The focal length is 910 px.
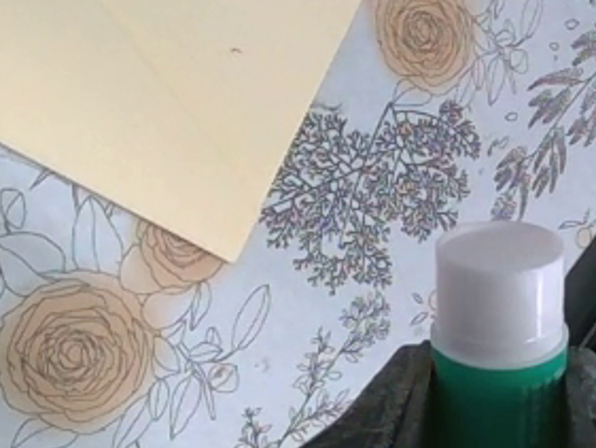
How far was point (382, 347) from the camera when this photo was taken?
299mm

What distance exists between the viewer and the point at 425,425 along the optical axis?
0.389 ft

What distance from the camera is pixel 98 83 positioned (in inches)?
9.96

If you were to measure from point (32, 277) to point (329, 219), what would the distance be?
0.086 m

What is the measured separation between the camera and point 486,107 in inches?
12.49

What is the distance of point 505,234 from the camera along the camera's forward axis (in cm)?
12.4

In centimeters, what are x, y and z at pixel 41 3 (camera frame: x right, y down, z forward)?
(-6.1, -5.4, 24.6)

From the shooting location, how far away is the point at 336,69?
0.945 feet

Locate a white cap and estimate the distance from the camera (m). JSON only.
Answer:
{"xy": [501, 296], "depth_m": 0.116}

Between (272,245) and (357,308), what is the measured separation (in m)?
0.036

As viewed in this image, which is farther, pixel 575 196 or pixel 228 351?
pixel 575 196

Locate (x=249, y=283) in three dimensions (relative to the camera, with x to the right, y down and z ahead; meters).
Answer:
(-0.013, 0.017, 0.277)

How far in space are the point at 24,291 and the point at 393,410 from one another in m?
0.158

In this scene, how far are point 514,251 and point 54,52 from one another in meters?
0.162

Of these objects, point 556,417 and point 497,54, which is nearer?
point 556,417

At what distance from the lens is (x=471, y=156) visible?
314mm

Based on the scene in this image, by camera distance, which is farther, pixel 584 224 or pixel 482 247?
pixel 584 224

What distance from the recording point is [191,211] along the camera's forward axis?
0.266 metres
